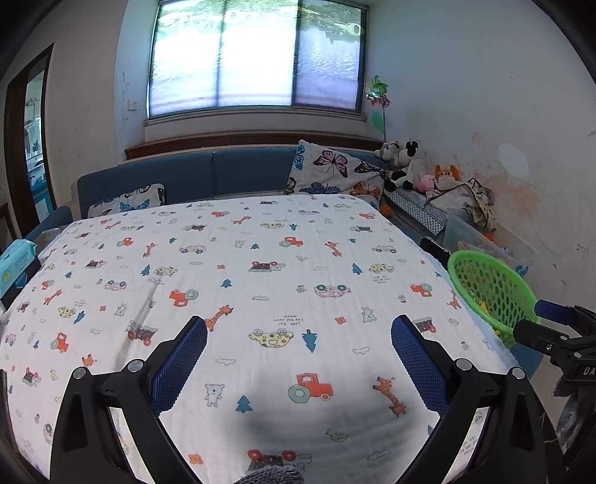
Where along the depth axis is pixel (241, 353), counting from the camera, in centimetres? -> 23.3 centimetres
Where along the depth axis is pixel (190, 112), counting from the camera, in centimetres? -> 155.5 centimetres
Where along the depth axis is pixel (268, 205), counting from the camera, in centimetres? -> 59.0 centimetres
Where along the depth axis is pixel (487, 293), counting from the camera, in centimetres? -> 44.1 centimetres
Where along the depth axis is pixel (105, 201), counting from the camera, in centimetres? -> 102.8 centimetres
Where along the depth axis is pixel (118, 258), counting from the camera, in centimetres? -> 36.1 centimetres
